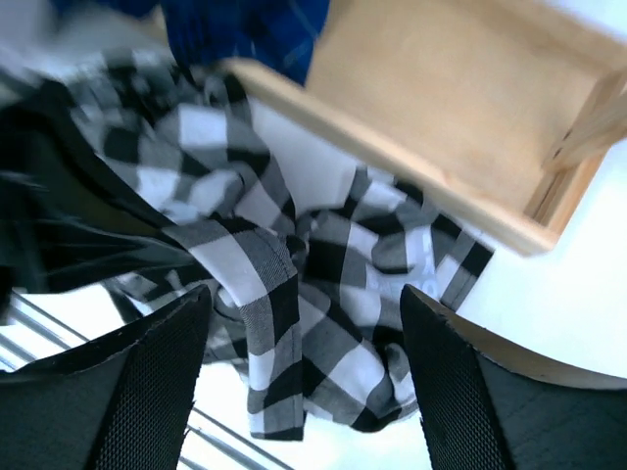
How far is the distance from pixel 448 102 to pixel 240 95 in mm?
233

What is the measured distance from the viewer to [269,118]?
1.447ft

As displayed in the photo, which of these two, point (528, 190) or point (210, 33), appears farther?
point (528, 190)

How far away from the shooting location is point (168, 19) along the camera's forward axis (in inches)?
14.34

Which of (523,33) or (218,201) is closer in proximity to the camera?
(218,201)

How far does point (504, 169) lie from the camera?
41.8cm

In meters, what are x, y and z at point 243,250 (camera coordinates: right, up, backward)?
(-0.037, -0.006, -0.201)

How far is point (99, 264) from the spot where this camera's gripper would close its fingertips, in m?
0.12

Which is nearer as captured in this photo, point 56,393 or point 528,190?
point 56,393

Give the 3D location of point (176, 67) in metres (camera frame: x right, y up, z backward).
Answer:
(-0.140, 0.176, -0.391)

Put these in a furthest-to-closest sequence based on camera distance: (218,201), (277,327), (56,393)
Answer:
(218,201), (277,327), (56,393)

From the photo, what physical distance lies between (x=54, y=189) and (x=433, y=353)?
14.5cm

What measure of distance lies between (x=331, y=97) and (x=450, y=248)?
0.702 feet

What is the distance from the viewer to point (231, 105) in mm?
410

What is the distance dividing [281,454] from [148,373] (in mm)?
342

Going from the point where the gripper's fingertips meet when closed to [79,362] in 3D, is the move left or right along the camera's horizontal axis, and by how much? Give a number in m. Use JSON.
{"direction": "left", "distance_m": 0.043}

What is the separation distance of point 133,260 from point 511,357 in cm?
18.7

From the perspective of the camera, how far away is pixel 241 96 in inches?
16.49

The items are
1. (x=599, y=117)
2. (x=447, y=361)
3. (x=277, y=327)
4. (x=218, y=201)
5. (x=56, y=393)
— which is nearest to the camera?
(x=56, y=393)

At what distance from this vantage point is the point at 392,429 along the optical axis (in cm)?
38.1

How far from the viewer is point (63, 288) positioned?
19.5cm

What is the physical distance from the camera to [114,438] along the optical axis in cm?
7.7

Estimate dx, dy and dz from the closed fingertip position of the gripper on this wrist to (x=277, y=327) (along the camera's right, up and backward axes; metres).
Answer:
(-0.016, -0.029, -0.064)

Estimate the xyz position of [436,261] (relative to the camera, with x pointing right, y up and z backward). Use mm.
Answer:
(129, -25, -402)

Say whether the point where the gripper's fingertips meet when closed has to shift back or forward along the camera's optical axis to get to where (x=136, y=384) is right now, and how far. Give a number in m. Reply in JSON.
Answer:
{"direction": "back", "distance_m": 0.062}

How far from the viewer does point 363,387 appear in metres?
0.32

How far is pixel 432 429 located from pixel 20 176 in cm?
15.7
